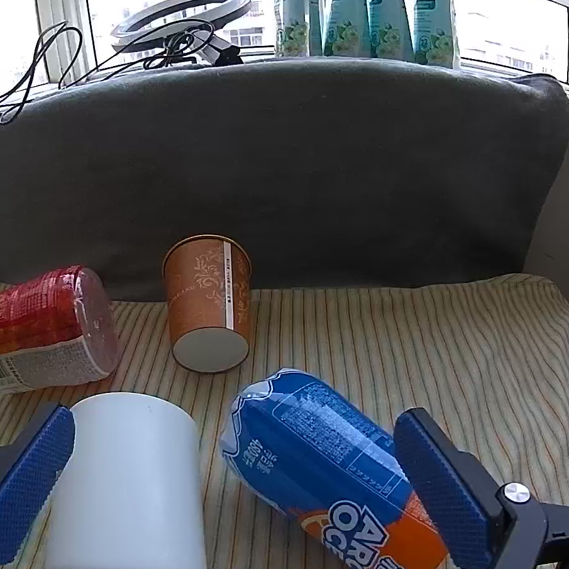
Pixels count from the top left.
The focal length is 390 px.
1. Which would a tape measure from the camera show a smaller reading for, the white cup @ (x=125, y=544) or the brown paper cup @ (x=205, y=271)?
the white cup
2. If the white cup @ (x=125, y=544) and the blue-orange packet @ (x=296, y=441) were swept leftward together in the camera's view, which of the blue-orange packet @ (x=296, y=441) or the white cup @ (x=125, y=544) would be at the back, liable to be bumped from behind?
the blue-orange packet
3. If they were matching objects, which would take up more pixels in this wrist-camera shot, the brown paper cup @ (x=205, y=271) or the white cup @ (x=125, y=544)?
the white cup
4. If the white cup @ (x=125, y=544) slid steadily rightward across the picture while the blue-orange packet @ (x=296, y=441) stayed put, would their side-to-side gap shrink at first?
yes
